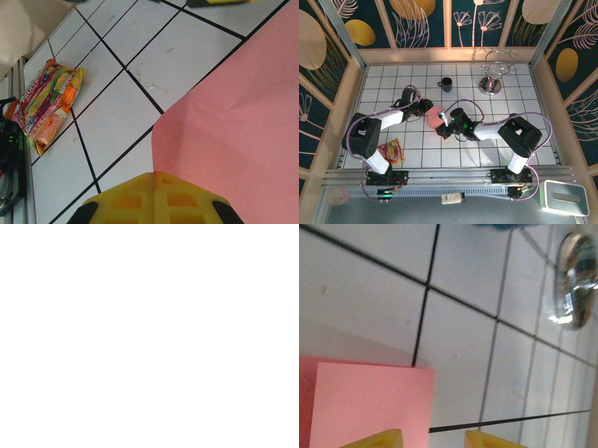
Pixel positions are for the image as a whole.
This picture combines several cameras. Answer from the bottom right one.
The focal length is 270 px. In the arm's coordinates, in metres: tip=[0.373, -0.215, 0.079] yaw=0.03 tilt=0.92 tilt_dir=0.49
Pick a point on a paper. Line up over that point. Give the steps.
Paper: at (369, 412)
Spot straight below the gripper: (345, 407)
Error right in the picture ≈ 0.014 m
Error up in the picture ≈ -0.005 m
Picture right, in the arm's axes = (cos(yaw), sin(yaw)) = (cos(0.03), sin(0.03)) = (1.000, 0.030)
Picture up, in the arm's axes = (-sin(yaw), cos(yaw)) = (-0.030, 1.000)
Move = error right * picture right + error up * picture up = 0.014 * (1.000, 0.030) + (-0.005) * (-0.030, 1.000) = (0.014, -0.005) m
Goal = tip + move = (0.373, -0.215) + (0.014, -0.005) = (0.387, -0.220) m
Length of the move = sqrt(0.014^2 + (-0.005)^2) = 0.015 m
Lined up before the move (within 0.02 m)? 0.015 < 0.02, so yes
